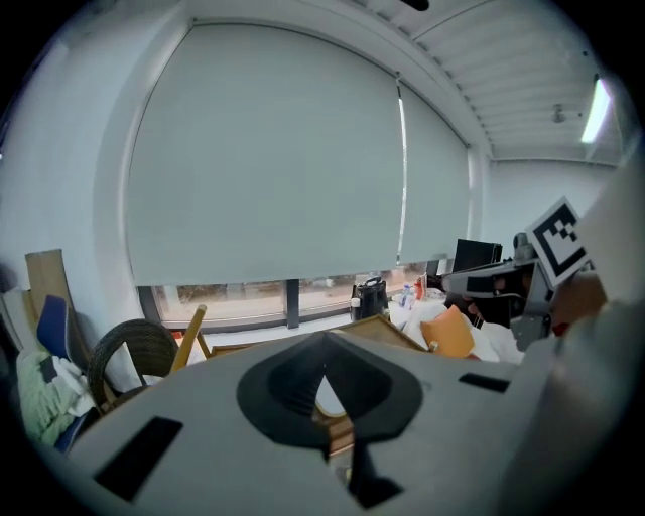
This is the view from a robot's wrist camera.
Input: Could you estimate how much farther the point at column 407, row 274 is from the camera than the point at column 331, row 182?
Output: about 93 cm
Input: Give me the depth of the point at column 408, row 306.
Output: about 121 cm
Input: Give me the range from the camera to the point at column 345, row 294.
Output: about 135 cm
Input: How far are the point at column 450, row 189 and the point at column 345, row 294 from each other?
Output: about 178 cm
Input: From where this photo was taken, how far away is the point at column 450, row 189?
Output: about 143 cm
